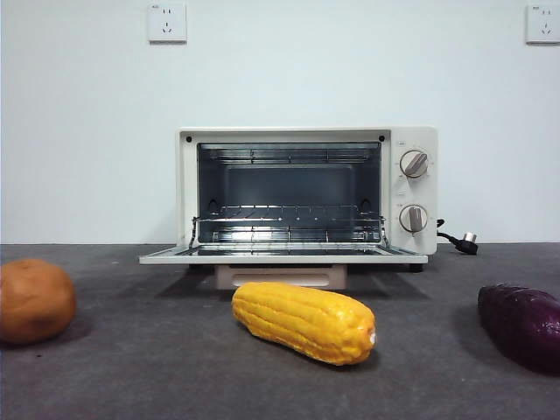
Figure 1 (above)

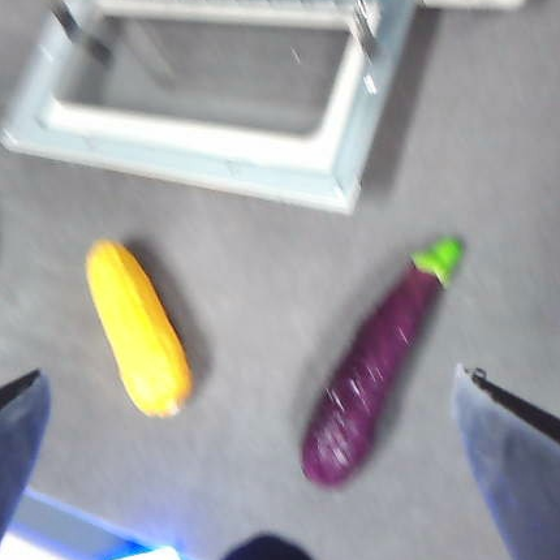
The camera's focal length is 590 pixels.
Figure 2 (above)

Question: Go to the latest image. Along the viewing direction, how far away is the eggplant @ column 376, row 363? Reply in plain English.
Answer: I'd say 0.349 m.

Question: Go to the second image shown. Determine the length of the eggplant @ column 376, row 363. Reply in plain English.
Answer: It measures roughly 0.167 m.

